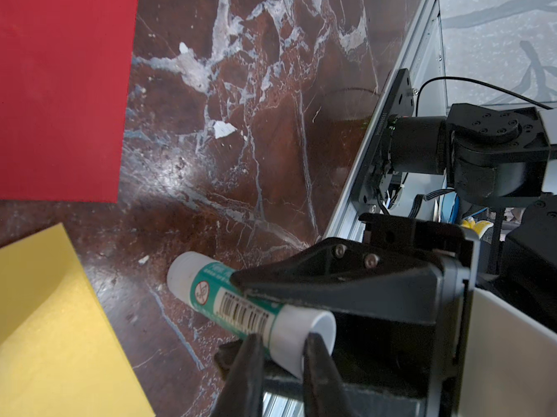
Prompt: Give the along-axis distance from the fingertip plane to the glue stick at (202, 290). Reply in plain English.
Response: About 0.032 m along the axis.

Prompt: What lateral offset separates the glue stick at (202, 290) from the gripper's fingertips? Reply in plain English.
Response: Maybe 0.037 m left.

